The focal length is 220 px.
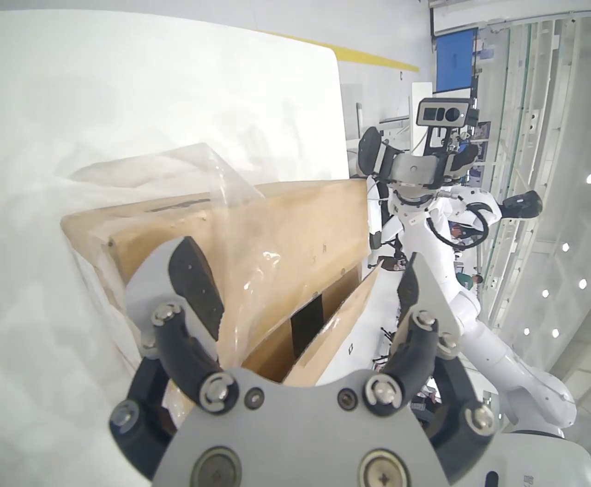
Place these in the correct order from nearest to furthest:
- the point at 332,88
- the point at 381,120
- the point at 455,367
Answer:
the point at 455,367, the point at 332,88, the point at 381,120

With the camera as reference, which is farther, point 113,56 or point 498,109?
point 498,109

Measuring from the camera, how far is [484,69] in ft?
17.923

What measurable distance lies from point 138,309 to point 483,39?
9016 millimetres

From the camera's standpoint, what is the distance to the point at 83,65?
17.6cm

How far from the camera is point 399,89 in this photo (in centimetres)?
334.5

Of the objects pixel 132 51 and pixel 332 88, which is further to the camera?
pixel 332 88

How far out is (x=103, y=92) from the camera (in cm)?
19.2

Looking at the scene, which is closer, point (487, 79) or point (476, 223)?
point (476, 223)

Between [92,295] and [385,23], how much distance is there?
402.0 cm

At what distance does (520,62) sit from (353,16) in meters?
6.323

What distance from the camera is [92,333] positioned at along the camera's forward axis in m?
0.213

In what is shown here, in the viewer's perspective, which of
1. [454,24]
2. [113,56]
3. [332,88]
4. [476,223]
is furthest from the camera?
[454,24]

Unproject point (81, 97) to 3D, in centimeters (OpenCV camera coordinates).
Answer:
(-19.7, -13.1, 17.9)

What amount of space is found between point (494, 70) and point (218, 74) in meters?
8.511

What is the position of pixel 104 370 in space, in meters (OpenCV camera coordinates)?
(-0.214, 0.137, 0.224)

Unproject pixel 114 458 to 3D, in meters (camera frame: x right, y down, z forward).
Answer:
(-0.224, 0.258, 0.235)

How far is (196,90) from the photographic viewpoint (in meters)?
0.264

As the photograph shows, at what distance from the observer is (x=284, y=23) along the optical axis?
1260mm

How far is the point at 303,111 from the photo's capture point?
1.442 ft

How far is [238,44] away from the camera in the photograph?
0.300 meters

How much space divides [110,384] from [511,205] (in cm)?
222.3

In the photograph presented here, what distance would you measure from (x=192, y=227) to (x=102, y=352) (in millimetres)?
225
